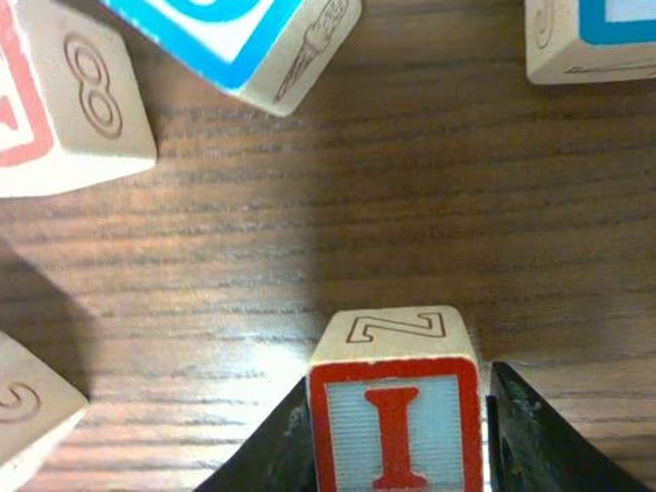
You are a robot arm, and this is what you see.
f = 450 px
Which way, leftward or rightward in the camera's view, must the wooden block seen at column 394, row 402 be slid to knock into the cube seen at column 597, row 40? Rightward.
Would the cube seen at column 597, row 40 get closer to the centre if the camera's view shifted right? Yes.
